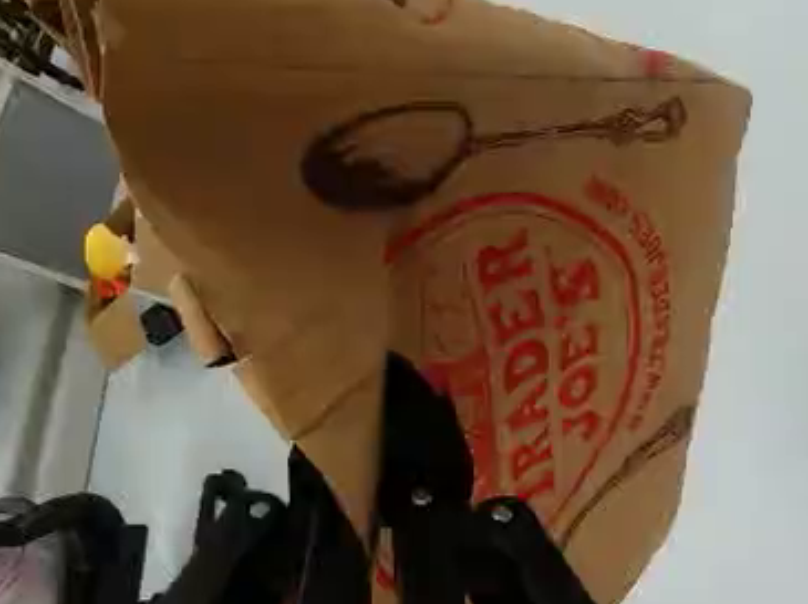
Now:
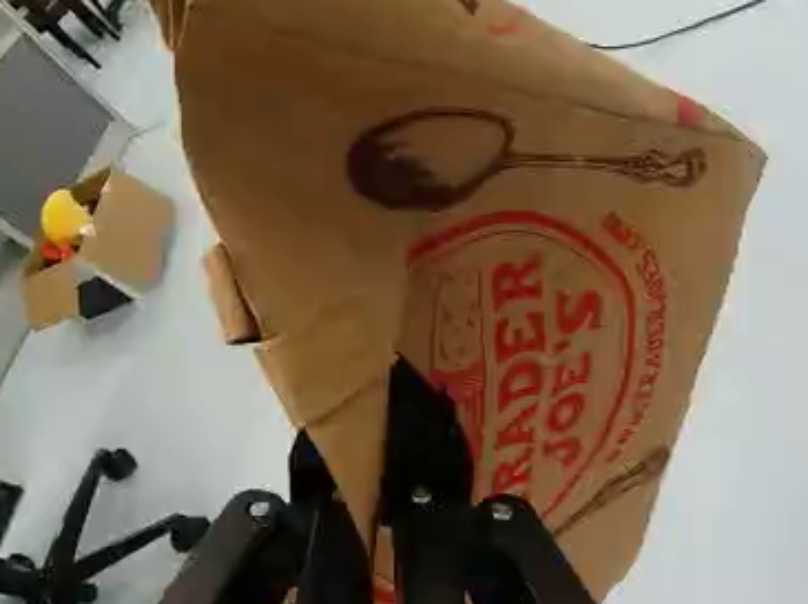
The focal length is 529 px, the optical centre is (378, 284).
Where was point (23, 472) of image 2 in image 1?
[142, 511]
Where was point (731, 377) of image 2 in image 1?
out of view
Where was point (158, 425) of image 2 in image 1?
[257, 439]
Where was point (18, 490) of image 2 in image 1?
[143, 528]
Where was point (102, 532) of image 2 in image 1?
hidden
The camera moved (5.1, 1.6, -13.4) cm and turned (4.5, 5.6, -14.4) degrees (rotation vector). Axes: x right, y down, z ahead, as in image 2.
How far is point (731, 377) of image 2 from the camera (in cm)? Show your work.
Same point in image 1: out of view, so can't triangulate
Depth ≈ 90.5 cm
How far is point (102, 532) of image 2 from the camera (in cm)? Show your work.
Same point in image 1: hidden, so can't triangulate
Depth ≈ 134.3 cm
